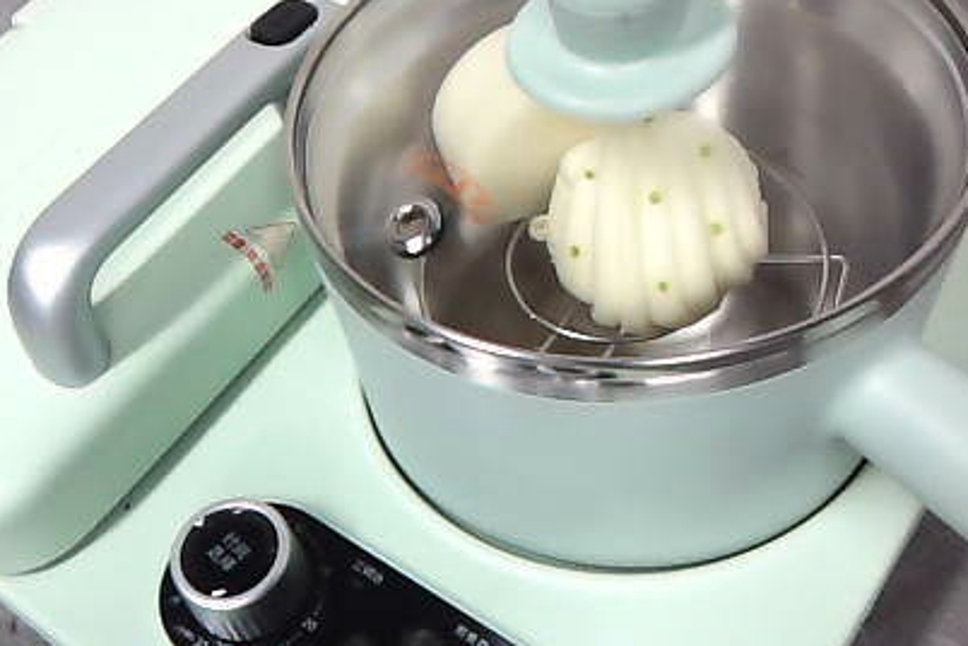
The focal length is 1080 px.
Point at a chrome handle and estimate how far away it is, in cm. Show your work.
Position in the image: (61, 254)
Edges: (30, 356), (241, 31)
Size in pixels = √((241 - 30)² + (356 - 31)²) = 387 px
Physical size ≈ 11.2 cm
Depth = focal length × physical size / size in pixels = 1080 × 11.2 / 387 = 31.3 cm
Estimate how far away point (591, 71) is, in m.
0.23
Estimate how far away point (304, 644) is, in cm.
28.5
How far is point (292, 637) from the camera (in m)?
0.29
